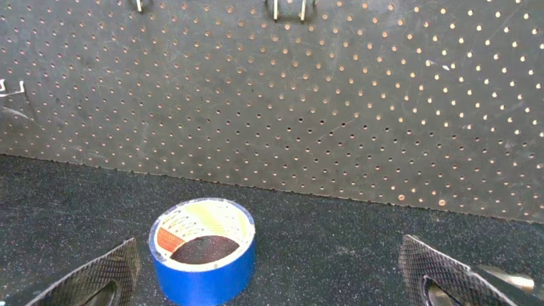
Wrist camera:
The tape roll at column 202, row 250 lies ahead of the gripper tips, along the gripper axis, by 13.3 centimeters.
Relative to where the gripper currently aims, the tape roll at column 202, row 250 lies 7.3 centimeters to the left and 14.9 centimeters down.
